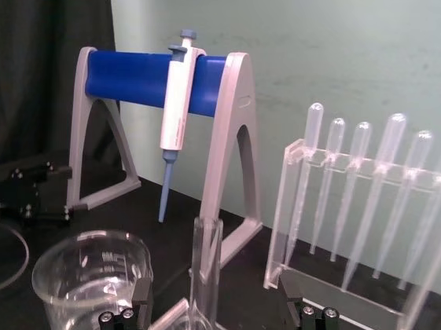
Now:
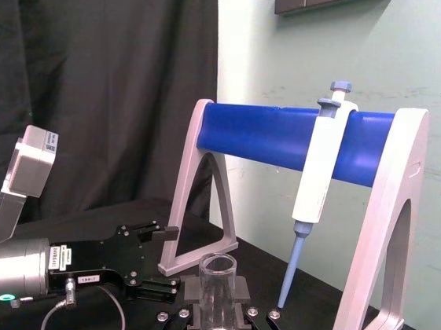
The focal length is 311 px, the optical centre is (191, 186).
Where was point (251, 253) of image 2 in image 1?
[151, 188]
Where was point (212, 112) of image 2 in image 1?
[95, 60]
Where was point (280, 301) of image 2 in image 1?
[160, 216]
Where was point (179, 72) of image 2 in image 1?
[71, 18]
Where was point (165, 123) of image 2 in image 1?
[63, 73]
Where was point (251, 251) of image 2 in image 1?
[152, 187]
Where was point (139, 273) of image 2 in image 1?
[34, 207]
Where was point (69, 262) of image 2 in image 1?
out of view
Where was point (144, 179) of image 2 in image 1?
[49, 132]
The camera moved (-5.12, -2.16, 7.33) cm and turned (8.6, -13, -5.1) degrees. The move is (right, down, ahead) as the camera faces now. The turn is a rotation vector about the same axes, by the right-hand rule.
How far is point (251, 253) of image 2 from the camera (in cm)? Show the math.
Match in image 1: (151, 188)
Lens distortion: small
With the camera's turn undone = (151, 188) rotated by (-8.6, 13, 5.1) degrees = (220, 235)
Disparity in x = 220 - 251 = -31 px
Pixels from centre = 220 - 191 = 29 px
Depth = (focal length * move right - pixels from centre * move ahead) / disparity = (311 * (-5.12) - 29 * 7.33) / (-31) = (-1592.32 - 212.57) / (-31) = -1804.89 / (-31) = 58.2 cm
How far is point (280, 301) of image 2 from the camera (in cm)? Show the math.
Match in image 1: (160, 216)
Lens distortion: small
With the camera's turn undone = (160, 216) rotated by (-8.6, 13, 5.1) degrees = (226, 265)
Disparity in x = 226 - 280 = -54 px
Pixels from centre = 226 - 191 = 35 px
Depth = (focal length * move right - pixels from centre * move ahead) / disparity = (311 * (-5.12) - 35 * 7.33) / (-54) = (-1592.32 - 256.55) / (-54) = -1848.87 / (-54) = 34.2 cm
